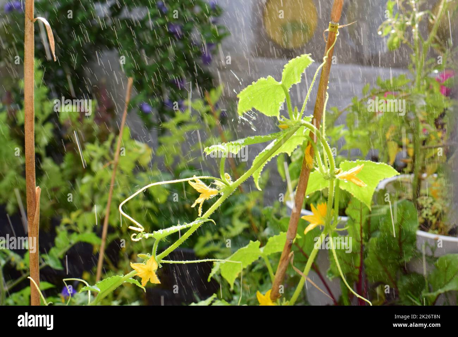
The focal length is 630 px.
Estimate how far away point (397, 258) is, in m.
1.269
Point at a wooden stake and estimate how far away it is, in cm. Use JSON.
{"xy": [111, 183], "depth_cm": 137.9}
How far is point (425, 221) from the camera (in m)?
1.676
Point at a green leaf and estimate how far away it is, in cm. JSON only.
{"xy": [391, 245], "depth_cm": 126.8}
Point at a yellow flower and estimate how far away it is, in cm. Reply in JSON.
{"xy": [203, 193], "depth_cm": 86.9}
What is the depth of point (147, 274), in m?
0.839
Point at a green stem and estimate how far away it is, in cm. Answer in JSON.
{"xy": [228, 193], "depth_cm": 88.9}
